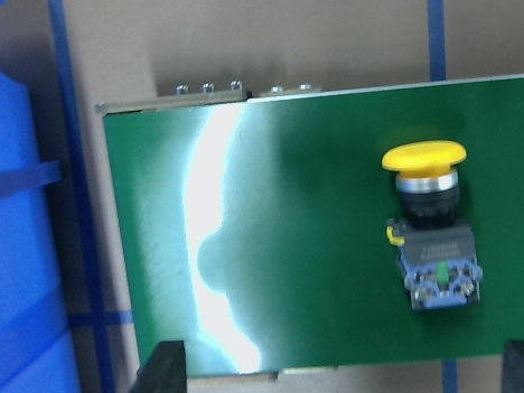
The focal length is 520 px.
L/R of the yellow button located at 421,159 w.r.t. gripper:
right
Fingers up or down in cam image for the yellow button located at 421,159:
up
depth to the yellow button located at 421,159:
0.259 m
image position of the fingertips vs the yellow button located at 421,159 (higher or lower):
lower
